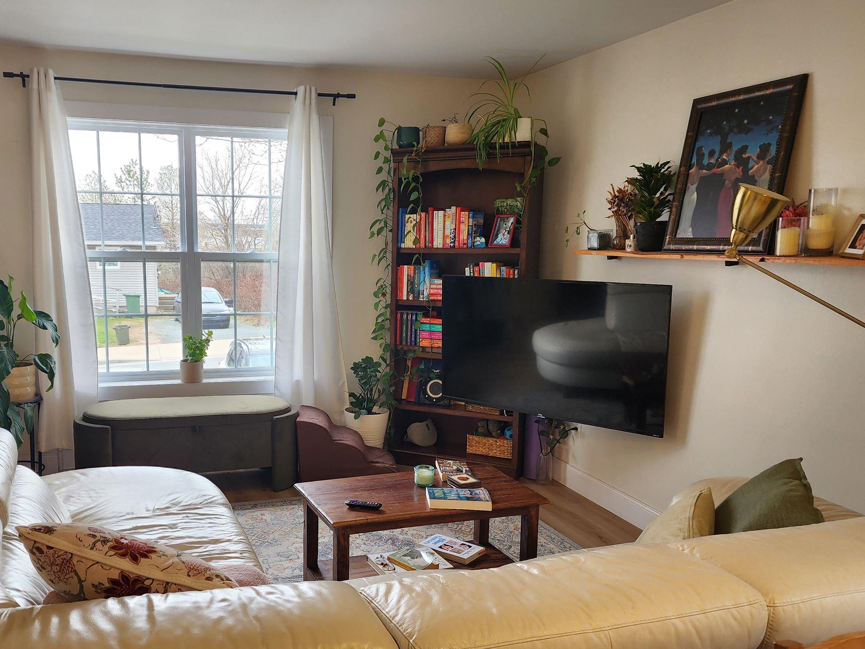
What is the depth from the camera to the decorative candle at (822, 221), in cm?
274.7
